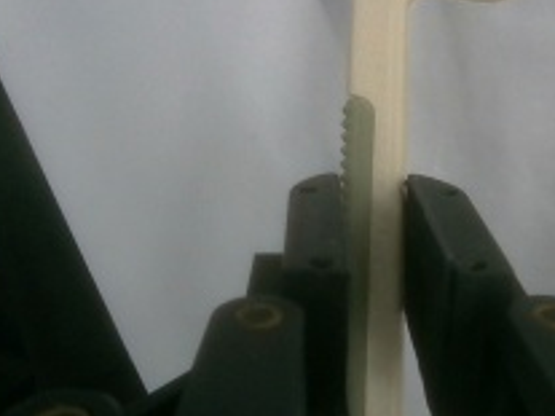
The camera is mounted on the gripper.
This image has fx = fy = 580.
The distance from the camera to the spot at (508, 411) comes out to 0.068 m.
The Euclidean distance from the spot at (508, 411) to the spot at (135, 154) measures 0.115 m.
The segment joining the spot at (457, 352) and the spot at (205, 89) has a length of 0.101 m.
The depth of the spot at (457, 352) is 0.072 m.
